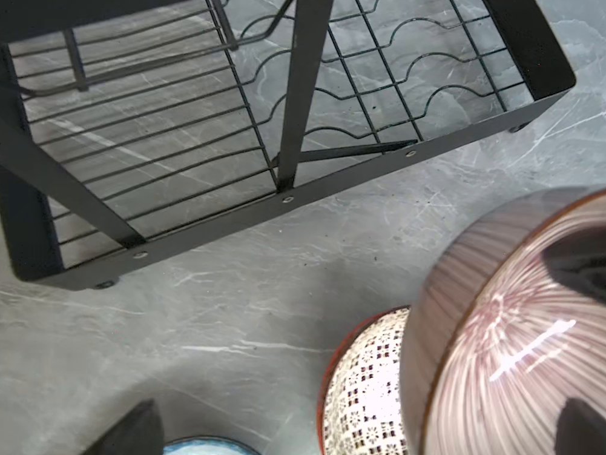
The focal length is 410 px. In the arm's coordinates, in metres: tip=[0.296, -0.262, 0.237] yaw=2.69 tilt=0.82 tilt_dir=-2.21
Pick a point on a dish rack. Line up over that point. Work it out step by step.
Dish rack: at (525, 11)
Where the gripper would land: (298, 368)
Error right in the image ≈ 0.181 m
Error up in the image ≈ 0.273 m
Image right, in the arm's axes = (cos(yaw), sin(yaw)) = (cos(2.69), sin(2.69)) = (-0.900, 0.436)
Image up, in the arm's axes = (-sin(yaw), cos(yaw)) = (-0.436, -0.900)
Move = error right * image right + error up * image up = 0.181 * (-0.900, 0.436) + 0.273 * (-0.436, -0.900) = (-0.282, -0.167) m
Goal = tip + move = (0.296, -0.262) + (-0.282, -0.167) = (0.014, -0.429) m
Distance to move = sqrt((-0.282)^2 + (-0.167)^2) = 0.328 m
Lined up already (within 0.02 m)? 0.328 >= 0.02, so no
